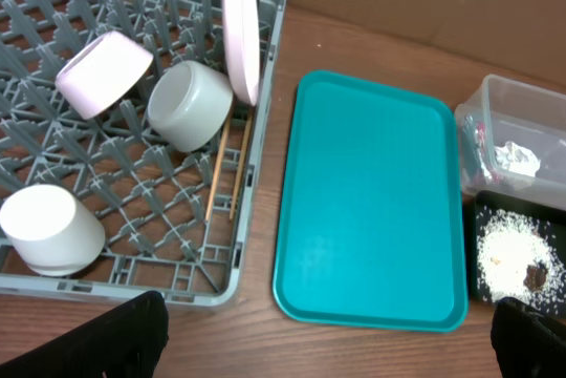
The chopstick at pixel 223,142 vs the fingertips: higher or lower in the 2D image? Higher.
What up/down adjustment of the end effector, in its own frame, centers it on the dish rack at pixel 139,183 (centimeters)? 11.7cm down.
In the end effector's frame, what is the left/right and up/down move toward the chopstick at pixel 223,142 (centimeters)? 15.7cm left / 8.4cm down.
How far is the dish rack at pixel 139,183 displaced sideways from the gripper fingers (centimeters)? 25.3cm left.
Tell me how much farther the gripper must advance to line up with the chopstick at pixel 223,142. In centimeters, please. 40.3cm.
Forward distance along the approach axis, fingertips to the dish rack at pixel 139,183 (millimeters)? 334mm.
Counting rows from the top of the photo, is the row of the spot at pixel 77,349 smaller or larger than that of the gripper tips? Larger.
